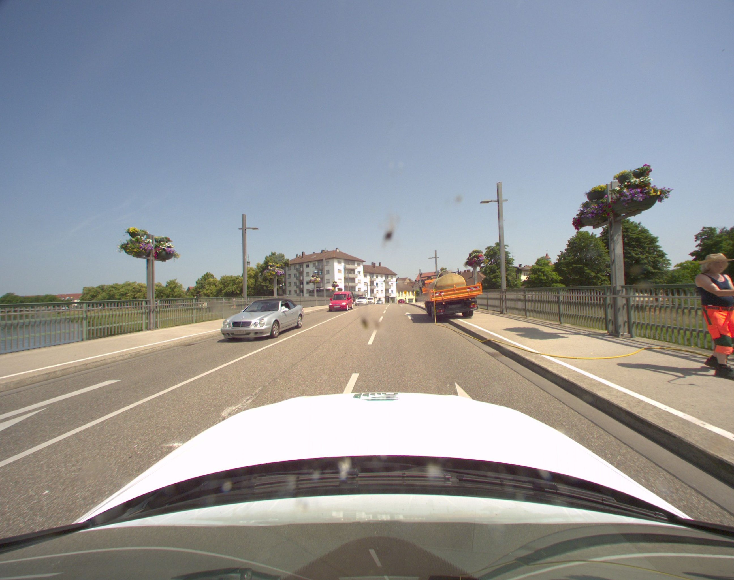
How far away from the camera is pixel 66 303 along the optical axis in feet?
28.2

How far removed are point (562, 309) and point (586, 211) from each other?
3.53 metres

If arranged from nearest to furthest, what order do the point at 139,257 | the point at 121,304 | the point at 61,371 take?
1. the point at 61,371
2. the point at 121,304
3. the point at 139,257

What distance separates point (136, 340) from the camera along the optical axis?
912 centimetres

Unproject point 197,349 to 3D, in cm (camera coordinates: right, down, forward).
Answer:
(-522, 179, 820)

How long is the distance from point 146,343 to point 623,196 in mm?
13622

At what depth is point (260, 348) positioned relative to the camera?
7728mm

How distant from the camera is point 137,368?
6065 mm

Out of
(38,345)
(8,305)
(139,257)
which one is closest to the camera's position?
(8,305)

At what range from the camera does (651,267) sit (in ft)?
170

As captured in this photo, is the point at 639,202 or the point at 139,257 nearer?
the point at 639,202

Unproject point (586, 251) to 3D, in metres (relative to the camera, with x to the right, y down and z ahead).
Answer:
(44.11, -7.42, 56.43)

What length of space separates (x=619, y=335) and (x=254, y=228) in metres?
19.5

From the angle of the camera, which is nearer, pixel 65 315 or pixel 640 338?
pixel 640 338

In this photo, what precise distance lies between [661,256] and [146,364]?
77090 millimetres

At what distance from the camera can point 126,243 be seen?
10704 mm

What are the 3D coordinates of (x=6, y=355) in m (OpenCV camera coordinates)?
(-9.49, 1.72, 7.14)

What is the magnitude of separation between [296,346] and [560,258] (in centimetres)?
6870

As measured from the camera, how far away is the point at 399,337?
29.4 feet

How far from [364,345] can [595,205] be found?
293 inches

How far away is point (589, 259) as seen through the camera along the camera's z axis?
2307 inches

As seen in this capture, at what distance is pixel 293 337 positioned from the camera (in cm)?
954

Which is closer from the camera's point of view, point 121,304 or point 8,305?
point 8,305
